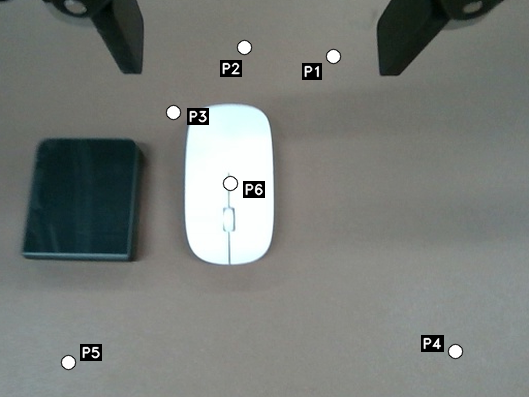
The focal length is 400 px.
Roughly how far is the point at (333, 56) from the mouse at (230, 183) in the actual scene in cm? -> 13.5 centimeters
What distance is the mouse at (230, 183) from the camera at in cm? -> 25.5 centimeters
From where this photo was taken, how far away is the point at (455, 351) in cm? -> 26.0 centimeters
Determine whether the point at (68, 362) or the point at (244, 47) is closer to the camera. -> the point at (68, 362)
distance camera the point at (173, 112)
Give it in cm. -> 29.2 centimeters
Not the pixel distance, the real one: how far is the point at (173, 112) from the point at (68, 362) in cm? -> 18.3 centimeters
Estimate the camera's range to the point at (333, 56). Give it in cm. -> 31.0 centimeters
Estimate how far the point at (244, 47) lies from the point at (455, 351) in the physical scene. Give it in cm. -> 25.8 centimeters
